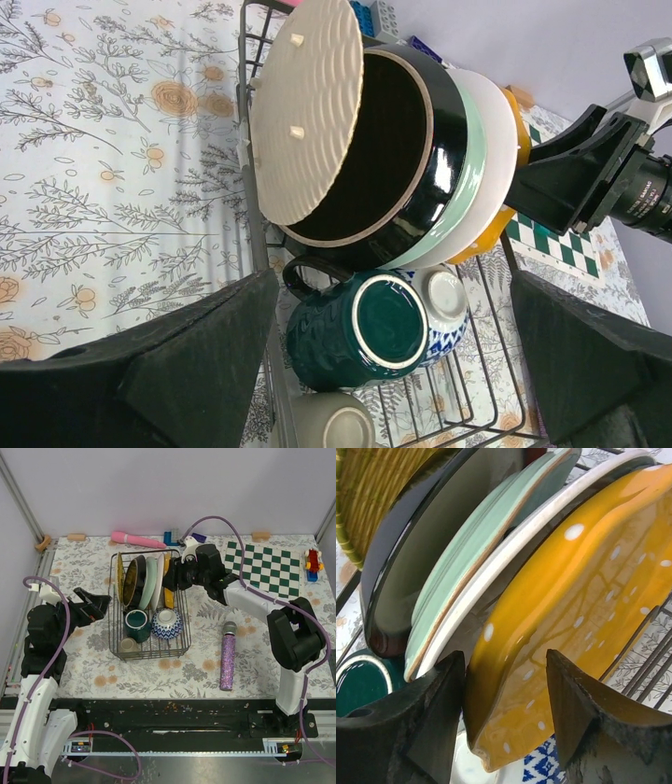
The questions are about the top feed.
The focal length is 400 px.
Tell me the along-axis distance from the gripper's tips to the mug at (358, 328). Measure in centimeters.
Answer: The along-axis distance from the fingertips to the mug at (358, 328) works out to 4.4 cm.
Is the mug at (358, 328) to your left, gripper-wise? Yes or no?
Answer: Yes.
